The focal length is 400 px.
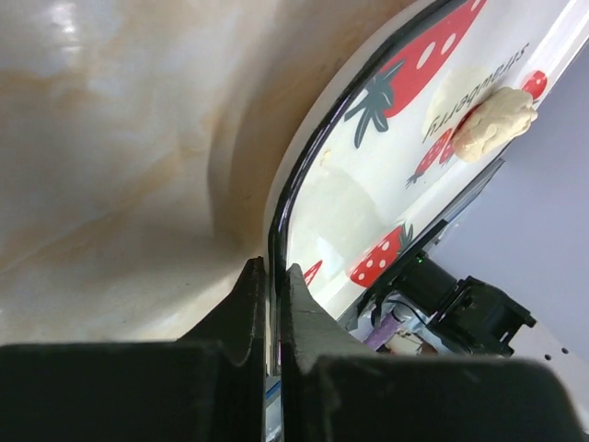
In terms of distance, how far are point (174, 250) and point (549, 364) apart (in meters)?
0.475

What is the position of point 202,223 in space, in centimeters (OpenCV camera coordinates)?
(-2.6, 0.1, 11.0)

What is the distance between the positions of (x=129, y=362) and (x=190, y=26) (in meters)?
0.057

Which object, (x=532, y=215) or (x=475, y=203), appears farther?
(x=475, y=203)

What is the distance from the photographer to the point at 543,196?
2.246ft

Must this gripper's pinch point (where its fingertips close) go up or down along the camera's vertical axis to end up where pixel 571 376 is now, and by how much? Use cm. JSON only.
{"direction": "down", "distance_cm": 14.5}

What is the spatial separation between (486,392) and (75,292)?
8.5 cm

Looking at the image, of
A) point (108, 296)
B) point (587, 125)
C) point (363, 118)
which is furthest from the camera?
point (587, 125)

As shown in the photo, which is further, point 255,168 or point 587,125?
point 587,125

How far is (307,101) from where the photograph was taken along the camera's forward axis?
0.113m

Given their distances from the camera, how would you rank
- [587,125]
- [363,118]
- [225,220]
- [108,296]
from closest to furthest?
1. [108,296]
2. [225,220]
3. [363,118]
4. [587,125]

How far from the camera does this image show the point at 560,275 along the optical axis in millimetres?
728

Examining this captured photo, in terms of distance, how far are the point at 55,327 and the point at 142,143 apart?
0.164 ft

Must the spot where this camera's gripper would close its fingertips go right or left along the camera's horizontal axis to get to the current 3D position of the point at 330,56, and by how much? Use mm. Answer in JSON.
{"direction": "right", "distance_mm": 18}

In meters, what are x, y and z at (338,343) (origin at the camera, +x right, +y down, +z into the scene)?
(0.008, 0.024, 0.078)

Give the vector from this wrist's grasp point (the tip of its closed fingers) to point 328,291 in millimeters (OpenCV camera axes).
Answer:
(31, 29, 125)

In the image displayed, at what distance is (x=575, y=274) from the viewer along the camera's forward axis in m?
0.710

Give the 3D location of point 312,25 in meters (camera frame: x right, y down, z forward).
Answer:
(0.004, -0.046, 0.093)

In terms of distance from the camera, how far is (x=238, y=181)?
4.39 inches

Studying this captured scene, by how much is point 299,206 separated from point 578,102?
0.627m

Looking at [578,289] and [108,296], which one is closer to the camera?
[108,296]

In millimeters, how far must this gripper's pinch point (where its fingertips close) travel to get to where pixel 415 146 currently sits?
113

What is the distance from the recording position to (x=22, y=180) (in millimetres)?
61

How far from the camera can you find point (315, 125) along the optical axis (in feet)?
0.376

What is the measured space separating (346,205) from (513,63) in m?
0.152

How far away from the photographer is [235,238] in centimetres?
13.1

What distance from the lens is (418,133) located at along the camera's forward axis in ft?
0.660
